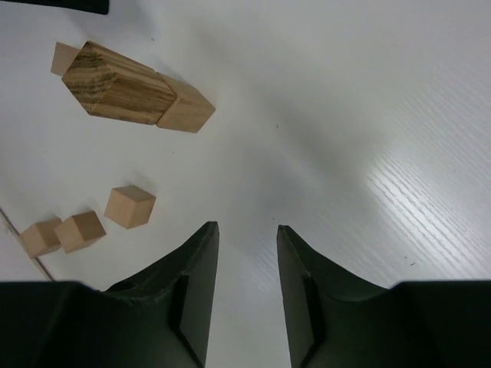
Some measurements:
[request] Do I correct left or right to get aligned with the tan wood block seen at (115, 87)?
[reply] Left, no doubt.
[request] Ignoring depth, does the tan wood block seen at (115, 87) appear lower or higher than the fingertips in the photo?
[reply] The tan wood block seen at (115, 87) is higher in the photo.
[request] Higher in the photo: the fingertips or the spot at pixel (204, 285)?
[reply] The fingertips are higher in the photo.
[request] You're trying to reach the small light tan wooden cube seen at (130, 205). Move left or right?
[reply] Easy: left.
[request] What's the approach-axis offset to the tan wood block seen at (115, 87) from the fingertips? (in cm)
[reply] Approximately 6.9 cm.
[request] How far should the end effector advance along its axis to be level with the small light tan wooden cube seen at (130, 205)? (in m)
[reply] The small light tan wooden cube seen at (130, 205) is 0.087 m ahead.
